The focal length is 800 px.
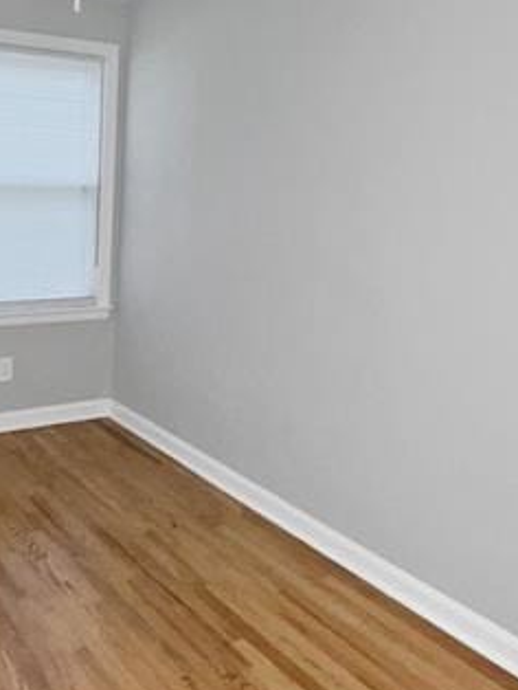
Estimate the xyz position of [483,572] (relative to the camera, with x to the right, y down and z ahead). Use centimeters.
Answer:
(72, 73, 267)

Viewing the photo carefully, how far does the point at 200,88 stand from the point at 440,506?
225 cm

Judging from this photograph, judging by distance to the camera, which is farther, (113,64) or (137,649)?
(113,64)

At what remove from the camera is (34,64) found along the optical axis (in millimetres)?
4162

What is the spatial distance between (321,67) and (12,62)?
1.85 m

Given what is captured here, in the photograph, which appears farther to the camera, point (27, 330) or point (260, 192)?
point (27, 330)

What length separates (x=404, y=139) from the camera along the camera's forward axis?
2.84 metres

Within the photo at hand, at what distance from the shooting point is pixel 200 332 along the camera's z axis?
3.95 m

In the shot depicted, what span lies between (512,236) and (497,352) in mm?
366

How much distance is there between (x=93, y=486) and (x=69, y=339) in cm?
112

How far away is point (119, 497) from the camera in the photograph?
3.63 meters

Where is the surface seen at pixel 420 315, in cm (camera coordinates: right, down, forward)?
(55, -11, 284)

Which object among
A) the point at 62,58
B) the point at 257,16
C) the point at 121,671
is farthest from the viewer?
the point at 62,58

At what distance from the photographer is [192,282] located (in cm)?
398

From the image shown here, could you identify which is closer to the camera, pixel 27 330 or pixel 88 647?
pixel 88 647

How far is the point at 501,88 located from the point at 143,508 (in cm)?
222

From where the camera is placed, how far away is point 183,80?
156 inches

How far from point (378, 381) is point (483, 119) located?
982 mm

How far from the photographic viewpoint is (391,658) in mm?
2588

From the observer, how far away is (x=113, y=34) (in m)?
4.34

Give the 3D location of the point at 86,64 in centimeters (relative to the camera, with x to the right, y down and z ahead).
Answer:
(-96, -154, 431)

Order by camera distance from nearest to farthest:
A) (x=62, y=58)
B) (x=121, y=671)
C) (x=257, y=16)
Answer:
(x=121, y=671) → (x=257, y=16) → (x=62, y=58)

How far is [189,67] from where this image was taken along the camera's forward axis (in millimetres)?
3902
